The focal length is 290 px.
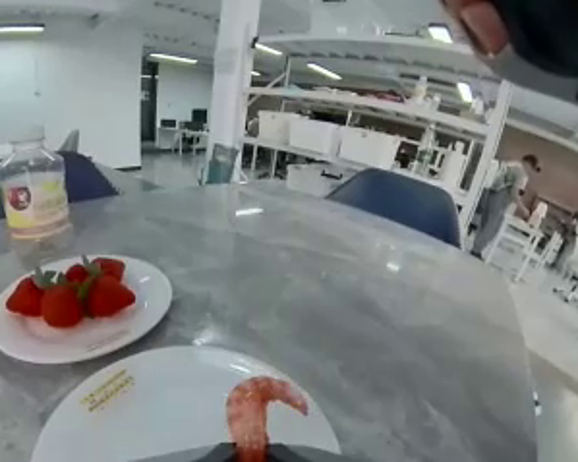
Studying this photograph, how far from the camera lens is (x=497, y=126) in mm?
1449

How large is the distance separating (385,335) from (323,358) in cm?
7.4

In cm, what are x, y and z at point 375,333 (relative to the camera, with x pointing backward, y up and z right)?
(-24.5, -8.8, 7.9)

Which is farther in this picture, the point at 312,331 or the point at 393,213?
the point at 393,213

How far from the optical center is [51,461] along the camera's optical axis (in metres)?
0.081

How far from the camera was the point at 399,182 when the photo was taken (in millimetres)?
802

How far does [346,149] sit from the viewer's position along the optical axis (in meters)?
1.958

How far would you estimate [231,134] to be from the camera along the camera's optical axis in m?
2.577

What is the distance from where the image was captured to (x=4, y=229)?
12.50 inches

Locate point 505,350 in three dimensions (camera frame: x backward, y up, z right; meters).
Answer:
(-0.256, -0.112, 0.232)

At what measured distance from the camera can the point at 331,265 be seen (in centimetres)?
36.4

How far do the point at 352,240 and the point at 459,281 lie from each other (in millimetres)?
173

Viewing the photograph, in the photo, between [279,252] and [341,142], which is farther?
[341,142]

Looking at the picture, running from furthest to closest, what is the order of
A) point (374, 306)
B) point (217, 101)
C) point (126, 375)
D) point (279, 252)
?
1. point (217, 101)
2. point (279, 252)
3. point (374, 306)
4. point (126, 375)

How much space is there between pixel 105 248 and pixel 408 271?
1.295 feet

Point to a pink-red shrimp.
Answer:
[254,439]

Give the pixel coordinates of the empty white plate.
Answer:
(147, 412)

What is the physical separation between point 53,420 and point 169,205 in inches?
16.60

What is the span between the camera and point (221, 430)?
12.9cm
